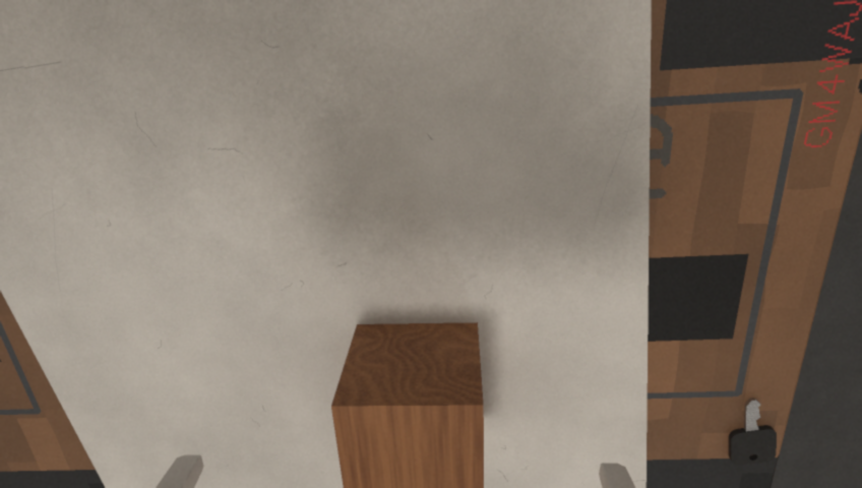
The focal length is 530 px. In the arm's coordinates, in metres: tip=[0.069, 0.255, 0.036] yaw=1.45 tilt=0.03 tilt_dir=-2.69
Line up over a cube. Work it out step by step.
Cube: pixel (411, 407)
Where the gripper would land: (423, 268)
Offset right in the picture: about -0.002 m
Offset up in the picture: about -0.027 m
Picture right, in the arm's axes = (cos(yaw), sin(yaw)) = (cos(1.45), sin(1.45)) = (0.121, 0.993)
Picture up, in the arm's axes = (-sin(yaw), cos(yaw)) = (-0.993, 0.121)
Move = offset right * picture right + offset up * picture up = -0.002 * (0.121, 0.993) + (-0.027) * (-0.993, 0.121) = (0.027, -0.005) m
Goal = tip + move = (0.069, 0.255) + (0.027, -0.005) = (0.096, 0.250) m
Length of the move = sqrt(0.027^2 + (-0.005)^2) = 0.027 m
Lined up before the move (within 0.02 m)? 0.027 >= 0.02, so no
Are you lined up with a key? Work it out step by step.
Key: pixel (752, 438)
Where the gripper would land: (423, 268)
Offset right in the picture: about 0.157 m
Offset up in the picture: about -0.087 m
Picture right, in the arm's axes = (cos(yaw), sin(yaw)) = (cos(1.45), sin(1.45)) = (0.121, 0.993)
Picture up, in the arm's axes = (-sin(yaw), cos(yaw)) = (-0.993, 0.121)
Move = offset right * picture right + offset up * picture up = 0.157 * (0.121, 0.993) + (-0.087) * (-0.993, 0.121) = (0.105, 0.145) m
Goal = tip + move = (0.069, 0.255) + (0.105, 0.145) = (0.174, 0.400) m
Length of the move = sqrt(0.105^2 + 0.145^2) = 0.179 m
Lined up (within 0.02 m)? 0.179 >= 0.02, so no
